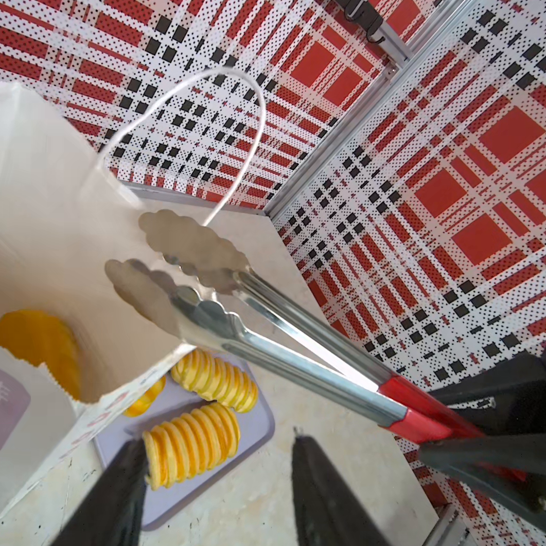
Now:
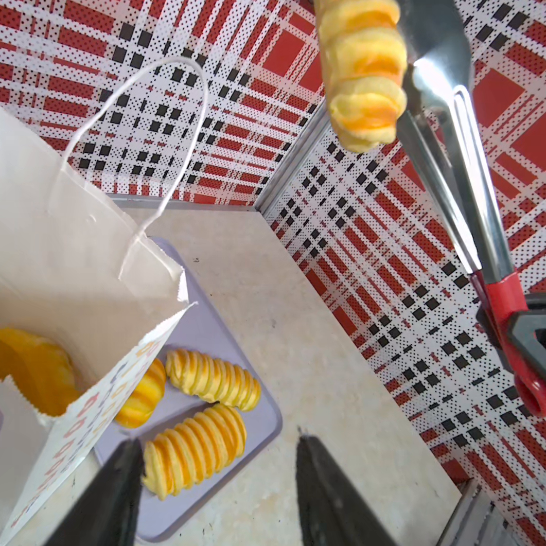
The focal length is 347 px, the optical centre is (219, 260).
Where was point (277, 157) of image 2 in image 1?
[292, 165]
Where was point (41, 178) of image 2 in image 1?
[73, 171]
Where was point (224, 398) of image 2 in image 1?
[222, 398]
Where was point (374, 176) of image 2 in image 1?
[387, 196]
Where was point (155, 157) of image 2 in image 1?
[174, 151]
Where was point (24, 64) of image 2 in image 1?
[59, 45]
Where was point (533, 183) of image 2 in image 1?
[543, 224]
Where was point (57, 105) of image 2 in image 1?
[85, 88]
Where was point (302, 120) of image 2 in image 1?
[321, 132]
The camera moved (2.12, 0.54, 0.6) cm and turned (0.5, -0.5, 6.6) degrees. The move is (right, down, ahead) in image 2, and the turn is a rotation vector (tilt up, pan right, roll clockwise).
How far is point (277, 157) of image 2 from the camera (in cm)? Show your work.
Match in image 1: (292, 165)
Lens distortion: small, but non-square pixels can throw off triangulation
Depth by eye ≈ 90.5 cm
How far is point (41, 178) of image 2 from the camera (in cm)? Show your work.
Match in image 1: (73, 171)
Lens distortion: small, but non-square pixels can throw off triangulation
Depth by eye ≈ 26.6 cm
